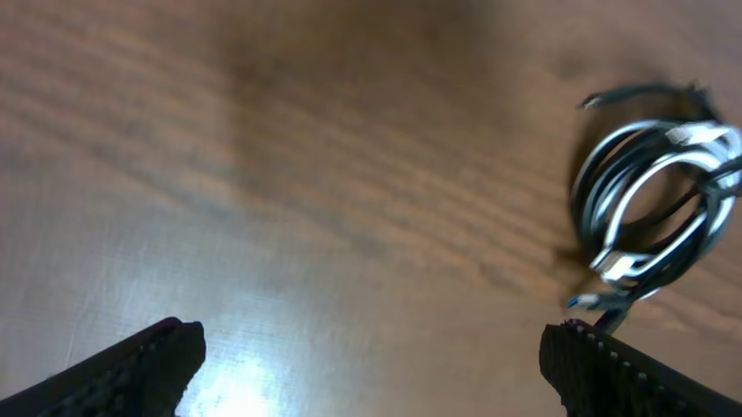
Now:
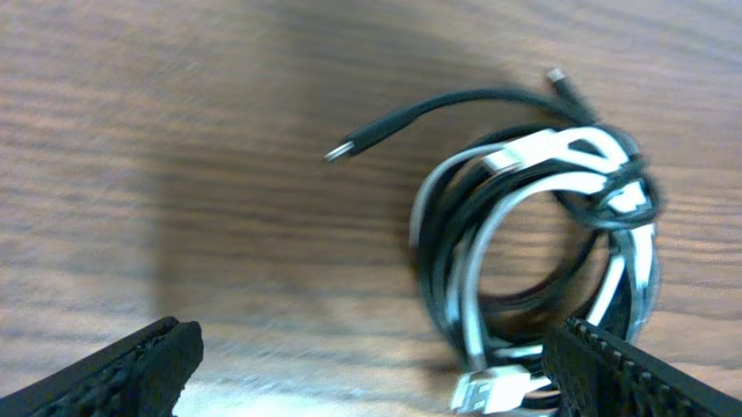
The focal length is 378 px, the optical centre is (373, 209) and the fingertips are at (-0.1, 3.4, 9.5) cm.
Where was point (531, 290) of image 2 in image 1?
[635, 218]
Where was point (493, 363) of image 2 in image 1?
[617, 251]
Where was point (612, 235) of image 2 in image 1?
[705, 199]
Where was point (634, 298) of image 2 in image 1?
[703, 241]
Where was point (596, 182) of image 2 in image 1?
[714, 164]
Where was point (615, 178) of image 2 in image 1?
[728, 165]
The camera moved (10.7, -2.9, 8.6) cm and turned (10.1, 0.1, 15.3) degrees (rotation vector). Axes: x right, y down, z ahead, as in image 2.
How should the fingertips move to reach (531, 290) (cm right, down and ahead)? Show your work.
Match in image 1: (635, 218)
Lens distortion: small
Corrected for the turn = (635, 218) rotated by (-10.1, -0.1, -15.3) degrees = (637, 214)
Disparity in x = 637 - 531 = 106 px
Pixels from centre = 637 - 373 = 264 px
Depth = (focal length * move right - pixels from centre * move ahead) / disparity = (378 * 10.7 - 264 * 8.6) / 106 = (4044.6 - 2270.4) / 106 = 1774.2 / 106 = 16.7 cm
Right of the camera = (x - centre x) * depth / focal length = (531 - 373) * 16.7 / 378 = 7.0 cm
Down from the camera = (y - centre y) * depth / focal length = (290 - 209) * 16.7 / 378 = 3.6 cm
From the fingertips = (right, down, depth) - fingertips = (7.0, 3.6, 16.7) - (-0.1, 3.4, 9.5) = (7.1, 0.2, 7.2) cm
Between the fingers? no
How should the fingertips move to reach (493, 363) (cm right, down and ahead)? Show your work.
Match in image 1: (617, 251)
Lens distortion: small
Corrected for the turn = (617, 251) rotated by (-10.1, -0.1, -15.3) degrees = (632, 251)
Disparity in x = 632 - 493 = 139 px
Pixels from centre = 632 - 373 = 259 px
Depth = (focal length * move right - pixels from centre * move ahead) / disparity = (378 * 10.7 - 259 * 8.6) / 139 = (4044.6 - 2227.4) / 139 = 1817.2 / 139 = 13.1 cm
Right of the camera = (x - centre x) * depth / focal length = (493 - 373) * 13.1 / 378 = 4.2 cm
Down from the camera = (y - centre y) * depth / focal length = (363 - 209) * 13.1 / 378 = 5.3 cm
From the fingertips = (right, down, depth) - fingertips = (4.2, 5.3, 13.1) - (-0.1, 3.4, 9.5) = (4.3, 1.9, 3.6) cm
Between the fingers? no
